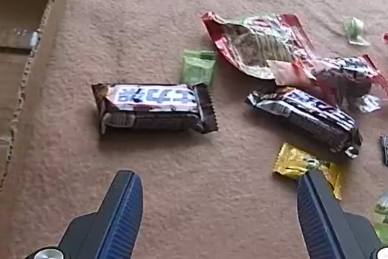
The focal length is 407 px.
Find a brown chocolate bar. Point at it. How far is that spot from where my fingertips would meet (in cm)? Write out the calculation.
Where the fingertips would meet: at (219, 180), depth ≈ 13.1 cm
Brown chocolate bar: at (155, 107), depth ≈ 24.2 cm
Forward = object depth − fingertip depth = 24.2 − 13.1 = 11.1 cm
Right of the fingertips ≈ -3.8 cm
Down from the fingertips ≈ -1.5 cm
Distance = √(forward² + right² + down²) = √(11.1² + (-3.8)² + (-1.5)²) = 11.8 cm
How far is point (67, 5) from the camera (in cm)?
31.6
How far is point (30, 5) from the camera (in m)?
0.300
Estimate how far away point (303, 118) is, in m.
0.271
